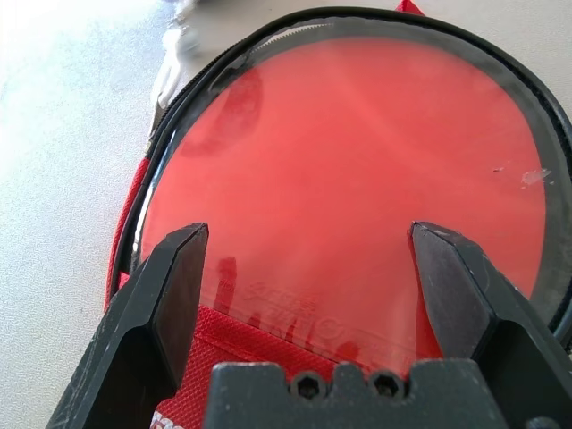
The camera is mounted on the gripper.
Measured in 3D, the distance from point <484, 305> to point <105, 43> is 9.9 inches.
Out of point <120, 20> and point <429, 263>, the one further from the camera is point <120, 20>.
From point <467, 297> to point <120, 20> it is 10.2 inches.
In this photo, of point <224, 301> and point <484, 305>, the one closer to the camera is point <484, 305>.
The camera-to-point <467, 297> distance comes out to 3.4 inches.
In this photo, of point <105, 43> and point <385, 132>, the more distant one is point <105, 43>.
